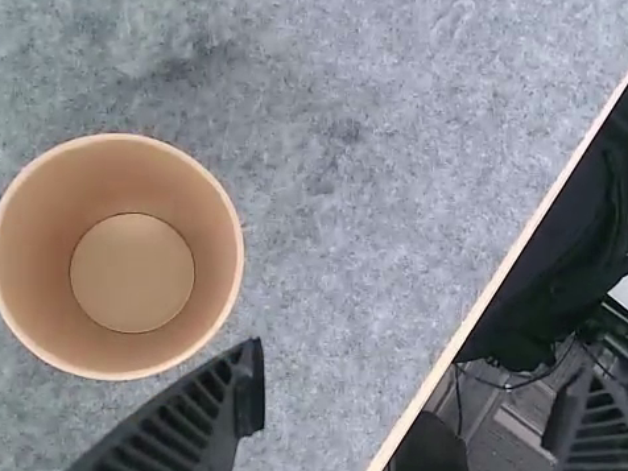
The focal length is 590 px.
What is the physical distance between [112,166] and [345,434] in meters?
0.16

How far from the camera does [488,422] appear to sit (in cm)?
106.8

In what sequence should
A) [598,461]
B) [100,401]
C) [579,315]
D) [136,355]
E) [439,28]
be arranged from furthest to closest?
[579,315], [439,28], [100,401], [136,355], [598,461]

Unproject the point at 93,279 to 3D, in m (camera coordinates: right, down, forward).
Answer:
(-0.095, 0.019, 0.254)

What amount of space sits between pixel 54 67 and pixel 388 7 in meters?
0.17

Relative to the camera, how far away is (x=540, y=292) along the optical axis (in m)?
0.81

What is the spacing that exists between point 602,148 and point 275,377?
61.1 centimetres

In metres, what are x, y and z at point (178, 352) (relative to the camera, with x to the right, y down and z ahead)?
(-0.043, 0.037, 0.187)

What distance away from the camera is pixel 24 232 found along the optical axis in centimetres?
19.1

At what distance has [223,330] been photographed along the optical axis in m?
0.27

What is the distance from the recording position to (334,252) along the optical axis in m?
0.29

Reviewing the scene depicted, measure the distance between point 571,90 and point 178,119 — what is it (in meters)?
0.21

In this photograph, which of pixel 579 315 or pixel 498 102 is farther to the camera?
pixel 579 315

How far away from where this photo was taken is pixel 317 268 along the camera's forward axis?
286 mm

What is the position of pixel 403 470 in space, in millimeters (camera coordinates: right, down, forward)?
(148, 391, 974)

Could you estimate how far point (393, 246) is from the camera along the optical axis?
11.67 inches

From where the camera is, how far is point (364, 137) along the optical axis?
0.983 ft

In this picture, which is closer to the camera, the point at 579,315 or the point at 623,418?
the point at 623,418

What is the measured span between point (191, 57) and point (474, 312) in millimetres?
183

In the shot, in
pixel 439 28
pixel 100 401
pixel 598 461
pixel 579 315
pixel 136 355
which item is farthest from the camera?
pixel 579 315

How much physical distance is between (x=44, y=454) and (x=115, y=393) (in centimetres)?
3.7

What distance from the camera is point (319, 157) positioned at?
292 millimetres

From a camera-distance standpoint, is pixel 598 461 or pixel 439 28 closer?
pixel 598 461
